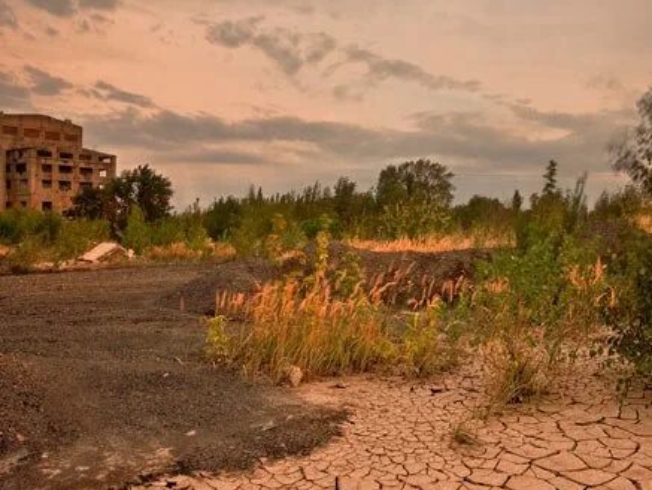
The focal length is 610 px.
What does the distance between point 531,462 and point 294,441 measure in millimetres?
1443

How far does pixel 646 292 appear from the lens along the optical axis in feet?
12.7

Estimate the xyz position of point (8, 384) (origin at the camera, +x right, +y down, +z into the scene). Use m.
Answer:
(-2.12, 0.98, 4.53)

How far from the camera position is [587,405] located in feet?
13.0

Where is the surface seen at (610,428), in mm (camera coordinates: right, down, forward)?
(1788, 1151, 3496)

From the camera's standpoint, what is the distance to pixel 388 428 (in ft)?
12.8

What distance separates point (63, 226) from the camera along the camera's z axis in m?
18.1

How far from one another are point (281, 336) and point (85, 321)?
112 inches

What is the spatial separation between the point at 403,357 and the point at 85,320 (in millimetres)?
3919

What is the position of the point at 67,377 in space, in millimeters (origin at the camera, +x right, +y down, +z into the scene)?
(-1883, 1017, 4903)

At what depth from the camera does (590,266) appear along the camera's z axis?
22.7 ft

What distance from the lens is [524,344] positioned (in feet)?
15.4

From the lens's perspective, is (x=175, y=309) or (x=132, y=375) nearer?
(x=132, y=375)

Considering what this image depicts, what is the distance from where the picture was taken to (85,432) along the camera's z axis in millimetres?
3975

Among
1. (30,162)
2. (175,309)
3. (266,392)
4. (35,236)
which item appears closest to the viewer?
(266,392)

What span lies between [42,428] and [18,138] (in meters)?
53.5

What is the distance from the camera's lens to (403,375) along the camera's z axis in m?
5.14

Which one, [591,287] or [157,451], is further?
[591,287]

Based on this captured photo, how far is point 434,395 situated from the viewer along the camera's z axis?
457 centimetres

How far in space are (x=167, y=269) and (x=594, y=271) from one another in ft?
27.9

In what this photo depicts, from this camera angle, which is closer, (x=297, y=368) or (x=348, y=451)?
(x=348, y=451)

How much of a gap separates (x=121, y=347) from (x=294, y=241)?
11.9 ft

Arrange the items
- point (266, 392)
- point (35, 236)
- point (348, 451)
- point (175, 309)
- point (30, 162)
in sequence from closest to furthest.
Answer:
1. point (348, 451)
2. point (266, 392)
3. point (175, 309)
4. point (35, 236)
5. point (30, 162)
